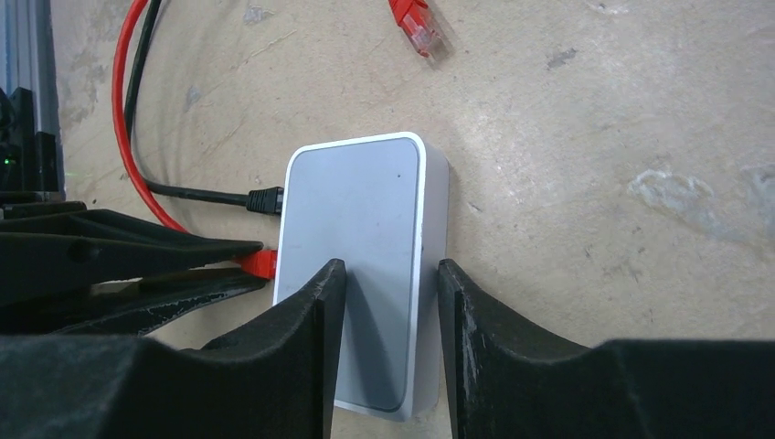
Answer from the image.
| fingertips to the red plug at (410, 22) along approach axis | 0.094 metres |
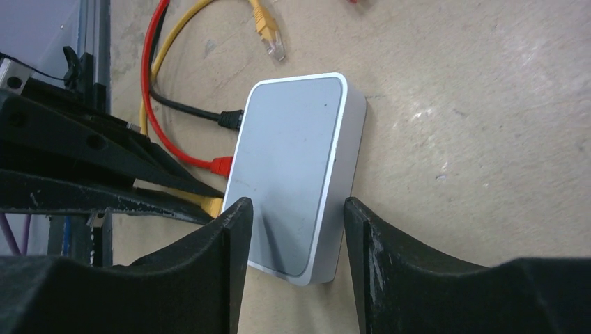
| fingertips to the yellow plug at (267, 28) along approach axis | 0.126 metres |
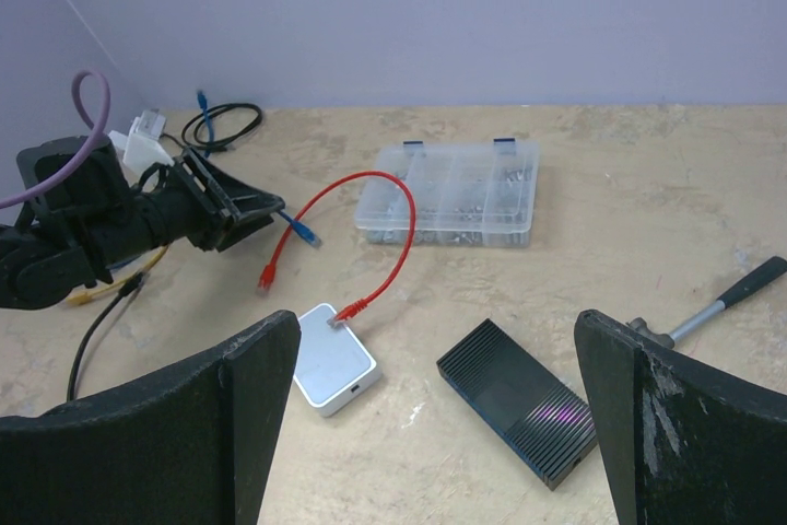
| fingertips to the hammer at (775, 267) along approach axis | 0.218 metres |
